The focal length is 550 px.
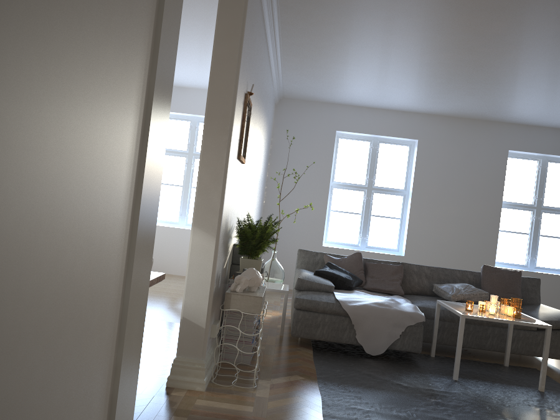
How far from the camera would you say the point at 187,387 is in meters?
3.25

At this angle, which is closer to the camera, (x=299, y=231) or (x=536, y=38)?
(x=536, y=38)

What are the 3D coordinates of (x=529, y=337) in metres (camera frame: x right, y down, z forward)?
(2.23, 1.14, 4.99)

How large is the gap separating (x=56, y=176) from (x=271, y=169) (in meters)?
7.51

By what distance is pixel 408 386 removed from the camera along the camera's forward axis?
3850 mm

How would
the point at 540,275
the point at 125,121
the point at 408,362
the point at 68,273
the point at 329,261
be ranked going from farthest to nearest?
the point at 540,275, the point at 329,261, the point at 408,362, the point at 125,121, the point at 68,273

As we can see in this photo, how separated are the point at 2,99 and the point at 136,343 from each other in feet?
2.30

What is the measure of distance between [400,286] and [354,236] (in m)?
2.81

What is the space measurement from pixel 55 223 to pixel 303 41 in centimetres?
501

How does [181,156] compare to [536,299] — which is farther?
[181,156]

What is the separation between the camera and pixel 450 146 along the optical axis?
26.6 feet

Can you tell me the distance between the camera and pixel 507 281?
5650 millimetres

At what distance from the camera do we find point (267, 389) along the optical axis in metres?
3.43

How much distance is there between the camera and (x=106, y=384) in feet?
3.26

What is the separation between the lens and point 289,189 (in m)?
8.16

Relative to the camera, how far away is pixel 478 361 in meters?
4.93

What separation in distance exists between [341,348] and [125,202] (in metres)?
4.07

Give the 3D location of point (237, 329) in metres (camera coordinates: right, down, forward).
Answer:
(-0.31, 0.85, 3.92)

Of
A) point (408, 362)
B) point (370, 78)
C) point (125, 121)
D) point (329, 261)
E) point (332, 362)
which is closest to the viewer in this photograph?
point (125, 121)

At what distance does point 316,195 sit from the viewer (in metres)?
8.15

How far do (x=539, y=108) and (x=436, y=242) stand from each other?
7.48 feet

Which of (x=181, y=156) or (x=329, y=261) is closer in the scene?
(x=329, y=261)

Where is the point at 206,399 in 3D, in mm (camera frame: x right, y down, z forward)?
(-417, 1075, 3118)
